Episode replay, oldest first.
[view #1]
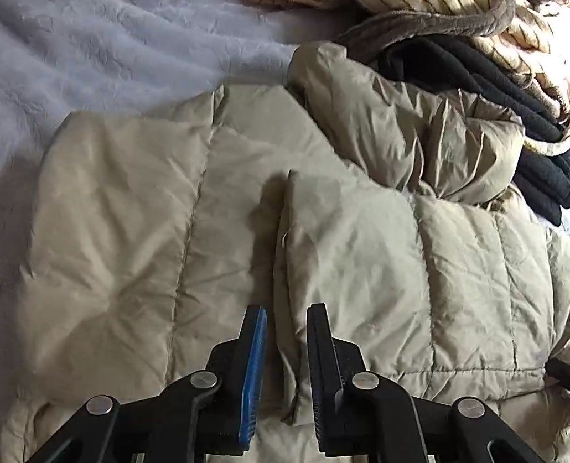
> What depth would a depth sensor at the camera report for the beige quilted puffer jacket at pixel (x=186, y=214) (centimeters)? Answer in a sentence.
The depth is 18.4 centimeters.
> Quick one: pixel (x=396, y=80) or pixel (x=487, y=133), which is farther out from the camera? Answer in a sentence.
Pixel (x=396, y=80), it's more distant.
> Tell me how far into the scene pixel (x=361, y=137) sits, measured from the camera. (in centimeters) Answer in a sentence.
It's about 25.0 centimeters away.
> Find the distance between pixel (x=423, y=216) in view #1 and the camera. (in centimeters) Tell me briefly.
Approximately 23.0 centimeters.
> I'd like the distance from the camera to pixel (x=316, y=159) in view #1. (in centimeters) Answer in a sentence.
It's about 23.5 centimeters away.
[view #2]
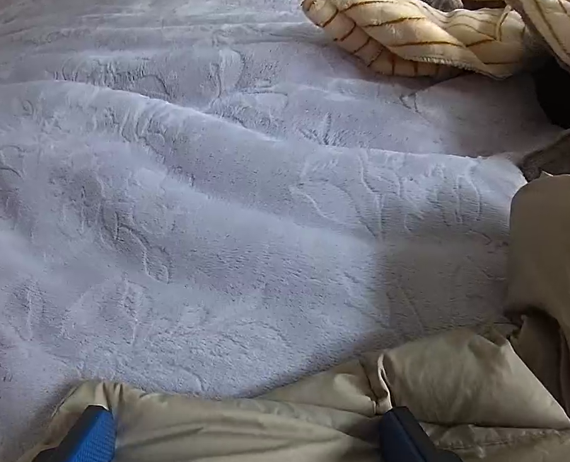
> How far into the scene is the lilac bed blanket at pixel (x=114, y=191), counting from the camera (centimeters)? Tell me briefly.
About 18.8 centimeters from the camera.
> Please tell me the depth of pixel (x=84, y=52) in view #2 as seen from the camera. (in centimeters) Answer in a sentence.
It's 32.9 centimeters away.
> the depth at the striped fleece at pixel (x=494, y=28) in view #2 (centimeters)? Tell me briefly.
Depth: 27.3 centimeters.
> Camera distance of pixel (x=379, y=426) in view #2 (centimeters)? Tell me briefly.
10.9 centimeters from the camera.
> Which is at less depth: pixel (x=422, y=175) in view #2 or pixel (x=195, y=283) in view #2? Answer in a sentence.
That would be pixel (x=195, y=283) in view #2.
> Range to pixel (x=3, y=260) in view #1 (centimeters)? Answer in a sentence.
I'd estimate 17.3 centimeters.
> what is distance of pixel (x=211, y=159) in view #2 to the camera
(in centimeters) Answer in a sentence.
I'd estimate 20.3 centimeters.
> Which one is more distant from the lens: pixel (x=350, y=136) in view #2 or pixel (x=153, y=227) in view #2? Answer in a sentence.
Pixel (x=350, y=136) in view #2 is the farther one.
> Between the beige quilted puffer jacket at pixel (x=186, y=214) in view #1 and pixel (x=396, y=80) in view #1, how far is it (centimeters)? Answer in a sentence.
The distance is about 28.8 centimeters.
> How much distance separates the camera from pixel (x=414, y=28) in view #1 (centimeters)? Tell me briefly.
About 30.1 centimeters from the camera.
